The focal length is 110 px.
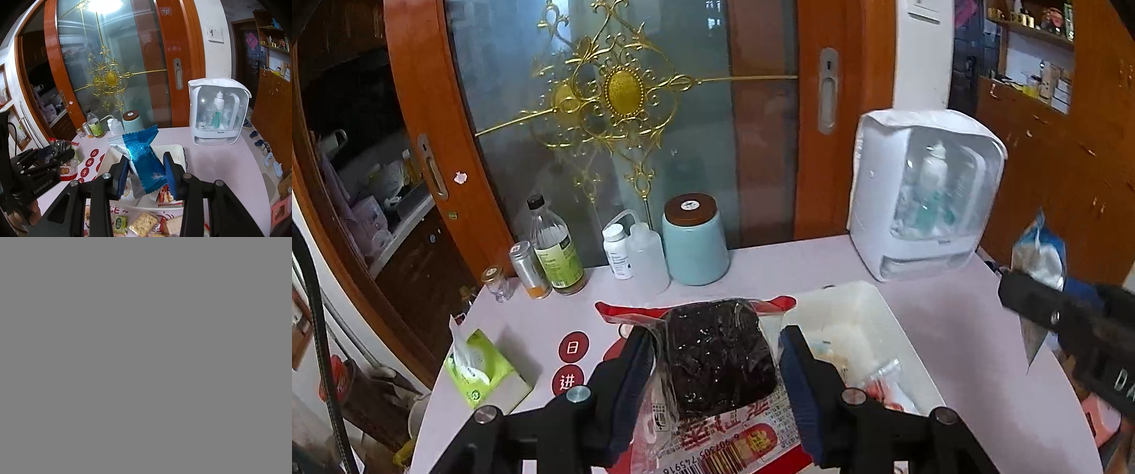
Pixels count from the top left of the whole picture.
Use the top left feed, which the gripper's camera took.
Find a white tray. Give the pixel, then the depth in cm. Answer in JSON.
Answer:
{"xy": [179, 151], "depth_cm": 41.9}

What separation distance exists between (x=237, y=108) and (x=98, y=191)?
484 millimetres

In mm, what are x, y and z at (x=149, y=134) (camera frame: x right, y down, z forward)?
(3, 9, 106)

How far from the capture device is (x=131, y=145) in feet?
0.32

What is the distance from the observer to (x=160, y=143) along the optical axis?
1.838 ft

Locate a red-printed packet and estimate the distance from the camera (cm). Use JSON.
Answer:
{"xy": [165, 196], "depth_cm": 29.9}

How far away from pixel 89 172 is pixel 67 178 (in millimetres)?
377

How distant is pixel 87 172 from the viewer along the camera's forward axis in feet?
1.53

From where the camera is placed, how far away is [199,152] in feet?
1.51

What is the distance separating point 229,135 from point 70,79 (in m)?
0.95

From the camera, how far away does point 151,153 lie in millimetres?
99

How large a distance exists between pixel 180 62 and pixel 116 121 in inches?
17.36

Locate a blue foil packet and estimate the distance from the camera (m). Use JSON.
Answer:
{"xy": [144, 157], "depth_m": 0.096}

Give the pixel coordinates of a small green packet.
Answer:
(120, 223)

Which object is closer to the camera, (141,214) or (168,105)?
(141,214)

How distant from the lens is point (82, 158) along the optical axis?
548 mm

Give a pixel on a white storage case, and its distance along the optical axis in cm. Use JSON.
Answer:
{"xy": [219, 111], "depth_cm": 39.1}

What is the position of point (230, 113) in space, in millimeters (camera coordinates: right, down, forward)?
(348, -47, 362)

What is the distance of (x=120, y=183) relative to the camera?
0.07 m

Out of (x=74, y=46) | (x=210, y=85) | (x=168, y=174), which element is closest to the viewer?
(x=168, y=174)

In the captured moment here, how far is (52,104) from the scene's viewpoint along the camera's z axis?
1142mm

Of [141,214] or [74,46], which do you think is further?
[74,46]
